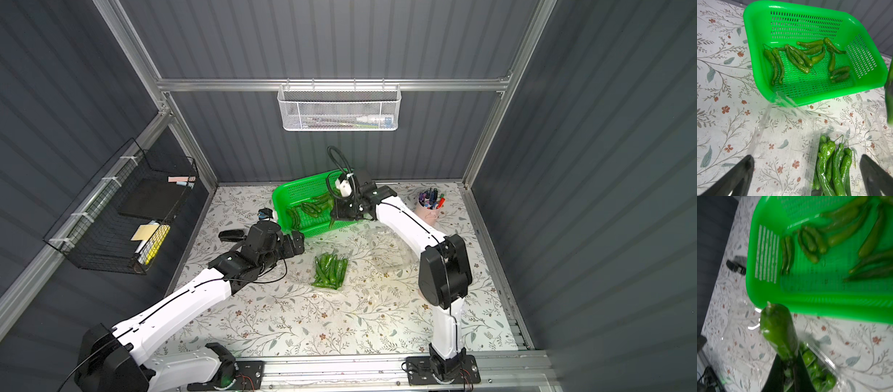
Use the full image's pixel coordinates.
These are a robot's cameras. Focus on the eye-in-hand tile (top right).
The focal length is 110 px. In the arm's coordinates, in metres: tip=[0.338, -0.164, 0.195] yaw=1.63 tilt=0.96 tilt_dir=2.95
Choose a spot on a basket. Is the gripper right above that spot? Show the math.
Basket: pixel (751, 42)
Where the gripper would land: (779, 156)
Error right in the image ≈ -0.086 m
Error up in the image ≈ 0.189 m
Image right, in the arm's axes = (cos(yaw), sin(yaw)) = (cos(1.63), sin(1.63)) = (-0.059, 0.998)
Image up, in the arm's axes = (-sin(yaw), cos(yaw)) = (-0.998, -0.059)
Move = error right × image right + error up × image up = -0.086 × (-0.059, 0.998) + 0.189 × (-0.998, -0.059) = (-0.184, -0.097) m
New position = tip + move = (0.338, -0.164) + (-0.184, -0.097) = (0.154, -0.261) m
Distance to move = √((-0.184)² + (-0.097)²) = 0.208 m
Lined up (within 0.02 m)? 0.208 ≥ 0.02, so no
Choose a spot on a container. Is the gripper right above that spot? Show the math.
Container: pixel (825, 127)
Where the gripper would land: (779, 156)
Error right in the image ≈ 0.120 m
Error up in the image ≈ 0.069 m
Image right, in the arm's axes = (cos(yaw), sin(yaw)) = (cos(1.63), sin(1.63)) = (-0.059, 0.998)
Image up, in the arm's axes = (-sin(yaw), cos(yaw)) = (-0.998, -0.059)
Move = error right × image right + error up × image up = 0.120 × (-0.059, 0.998) + 0.069 × (-0.998, -0.059) = (-0.076, 0.116) m
New position = tip + move = (0.338, -0.164) + (-0.076, 0.116) = (0.262, -0.048) m
Distance to move = √((-0.076)² + 0.116²) = 0.139 m
Lined up (within 0.02 m)? 0.139 ≥ 0.02, so no
